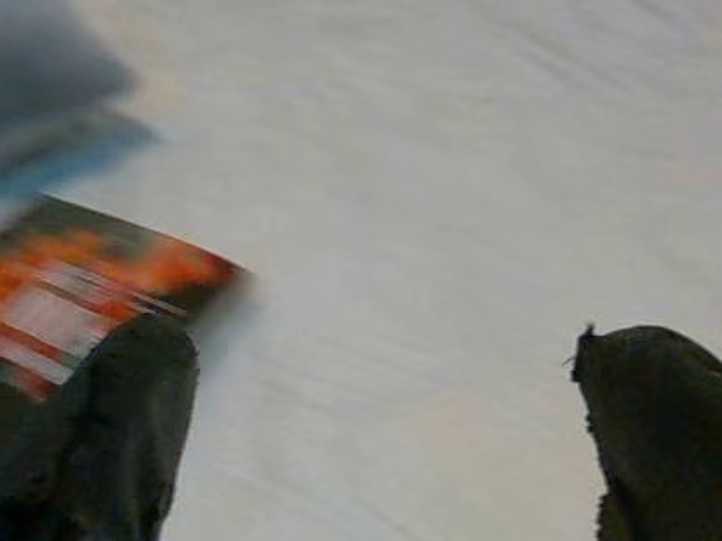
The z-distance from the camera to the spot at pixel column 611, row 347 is 96 mm.
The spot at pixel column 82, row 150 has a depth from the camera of 425 mm.
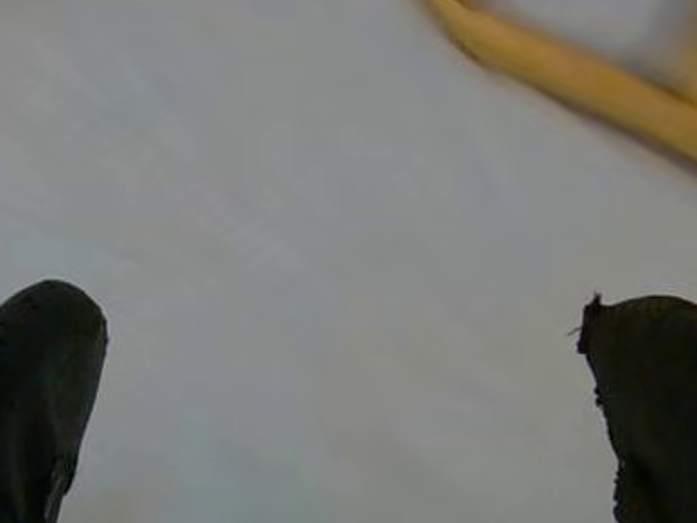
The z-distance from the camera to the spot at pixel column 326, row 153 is 303 mm.
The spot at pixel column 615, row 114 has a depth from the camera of 299 mm.
